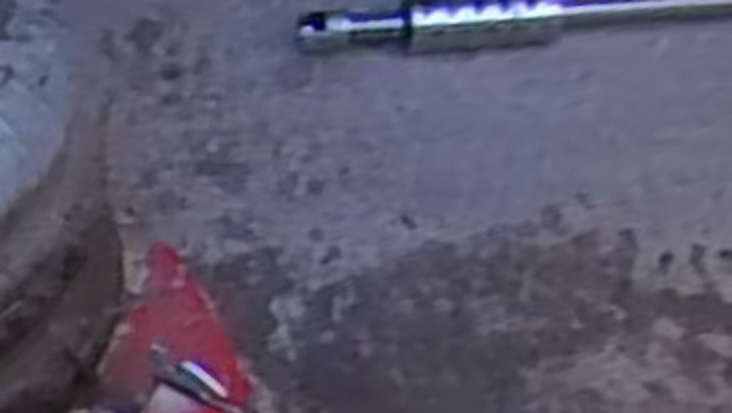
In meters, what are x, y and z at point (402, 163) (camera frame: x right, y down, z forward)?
(0.020, -0.025, 0.874)

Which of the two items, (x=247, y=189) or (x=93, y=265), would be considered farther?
(x=247, y=189)

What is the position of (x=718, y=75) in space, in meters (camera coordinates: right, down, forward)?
(0.201, -0.074, 0.889)

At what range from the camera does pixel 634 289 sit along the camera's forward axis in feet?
2.71

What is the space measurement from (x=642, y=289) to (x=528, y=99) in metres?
0.14

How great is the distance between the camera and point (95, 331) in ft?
2.39

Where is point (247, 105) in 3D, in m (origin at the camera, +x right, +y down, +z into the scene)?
(-0.071, -0.060, 0.896)

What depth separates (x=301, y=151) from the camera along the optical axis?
0.88 m

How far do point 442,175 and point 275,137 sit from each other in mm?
100

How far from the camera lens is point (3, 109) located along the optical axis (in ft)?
1.88

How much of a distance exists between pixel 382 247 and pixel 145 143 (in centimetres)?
15.5

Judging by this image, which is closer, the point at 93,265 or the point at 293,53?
the point at 93,265

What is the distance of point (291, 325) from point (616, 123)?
0.22 m

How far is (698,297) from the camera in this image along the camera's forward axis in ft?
2.72

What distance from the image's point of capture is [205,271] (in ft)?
2.74

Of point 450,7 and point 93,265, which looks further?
point 450,7

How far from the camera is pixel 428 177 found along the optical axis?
0.87 meters

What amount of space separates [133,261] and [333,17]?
19.1 cm

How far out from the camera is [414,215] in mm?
856

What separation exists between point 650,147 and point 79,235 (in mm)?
359

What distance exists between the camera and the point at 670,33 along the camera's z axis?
0.90m
